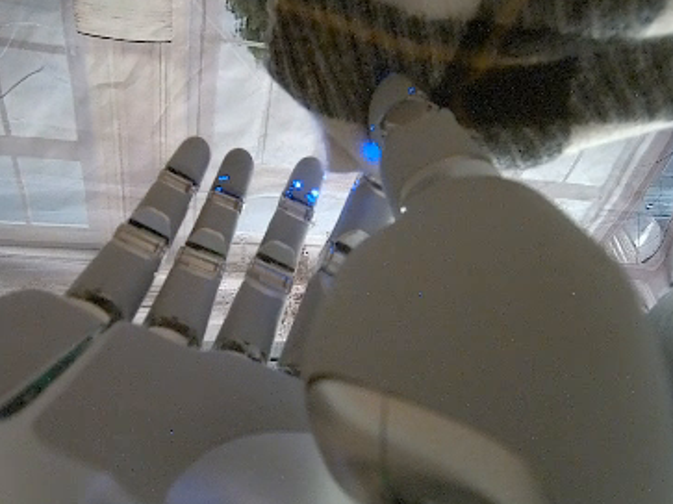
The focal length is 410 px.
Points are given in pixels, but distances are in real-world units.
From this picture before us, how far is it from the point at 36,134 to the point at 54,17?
0.484 feet

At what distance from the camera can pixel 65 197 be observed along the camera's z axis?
57.0 cm

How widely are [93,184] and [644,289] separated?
3.823ft

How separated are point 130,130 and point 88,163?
8.1 cm

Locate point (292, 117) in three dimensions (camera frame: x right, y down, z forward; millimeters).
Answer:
(-69, -183, 605)

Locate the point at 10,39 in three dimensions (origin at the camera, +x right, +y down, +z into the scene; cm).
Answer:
(-39.7, -24.0, 44.6)

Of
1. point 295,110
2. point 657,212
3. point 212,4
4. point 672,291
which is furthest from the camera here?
point 672,291

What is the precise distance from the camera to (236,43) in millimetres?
529

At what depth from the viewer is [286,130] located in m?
0.613

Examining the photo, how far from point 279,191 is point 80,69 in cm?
32.0

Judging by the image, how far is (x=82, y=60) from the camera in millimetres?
480

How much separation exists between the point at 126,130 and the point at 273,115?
0.690ft

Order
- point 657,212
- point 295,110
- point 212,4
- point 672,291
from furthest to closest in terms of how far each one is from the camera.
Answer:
point 672,291 → point 657,212 → point 295,110 → point 212,4

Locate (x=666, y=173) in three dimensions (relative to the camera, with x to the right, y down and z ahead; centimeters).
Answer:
(58.9, -13.3, 86.1)

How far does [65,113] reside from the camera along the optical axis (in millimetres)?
507

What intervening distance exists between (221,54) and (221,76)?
0.085ft

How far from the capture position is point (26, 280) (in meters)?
0.622

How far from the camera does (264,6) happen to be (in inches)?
20.40

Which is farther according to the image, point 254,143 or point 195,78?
point 254,143

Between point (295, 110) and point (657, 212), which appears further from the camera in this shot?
point (657, 212)

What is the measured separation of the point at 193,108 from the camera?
55.6 cm

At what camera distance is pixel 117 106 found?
0.523 meters

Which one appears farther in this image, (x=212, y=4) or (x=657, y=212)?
(x=657, y=212)
